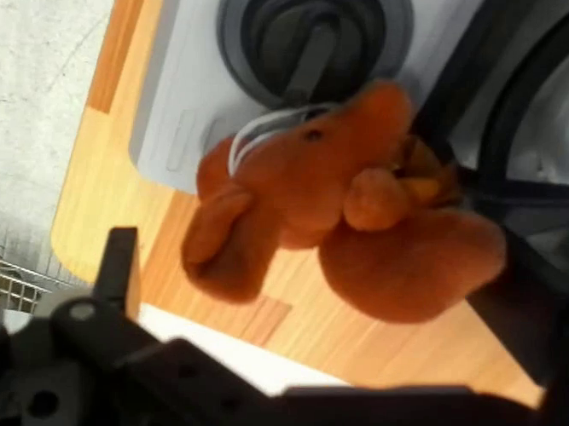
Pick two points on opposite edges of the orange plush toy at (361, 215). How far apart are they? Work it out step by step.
Real span ≈ 6.7 cm
Edge pixels: (192, 281), (454, 180)
Apparent span = √((454 - 192)² + (281 - 180)²) = 281 px
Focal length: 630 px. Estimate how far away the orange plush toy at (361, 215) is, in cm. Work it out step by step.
Depth = focal length × real span / apparent span = 630 × 6.7 / 281 = 15.0 cm
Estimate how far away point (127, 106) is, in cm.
19.8
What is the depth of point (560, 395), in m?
0.08
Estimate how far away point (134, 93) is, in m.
0.20
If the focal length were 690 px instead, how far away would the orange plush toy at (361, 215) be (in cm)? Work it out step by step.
Depth = focal length × real span / apparent span = 690 × 6.7 / 281 = 16.5 cm
